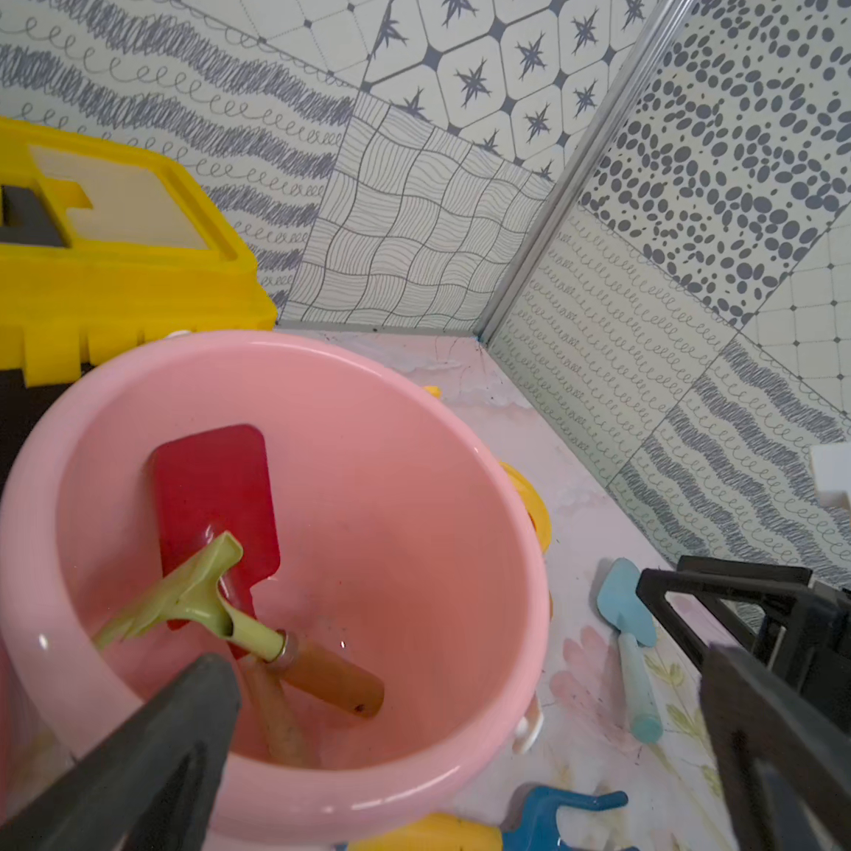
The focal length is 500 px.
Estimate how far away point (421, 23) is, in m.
0.506
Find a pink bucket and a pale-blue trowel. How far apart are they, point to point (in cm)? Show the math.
Pink bucket: pixel (412, 579), depth: about 32.1 cm
Pale-blue trowel: pixel (622, 609), depth: about 53.3 cm
Difference in the image plane: about 22.7 cm
Depth difference = 53.3 - 32.1 = 21.2 cm
Distance = sqrt(difference in the image plane^2 + depth difference^2) = sqrt(22.7^2 + 21.2^2) = 31.1 cm
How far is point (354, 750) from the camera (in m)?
0.300
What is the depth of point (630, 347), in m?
0.761
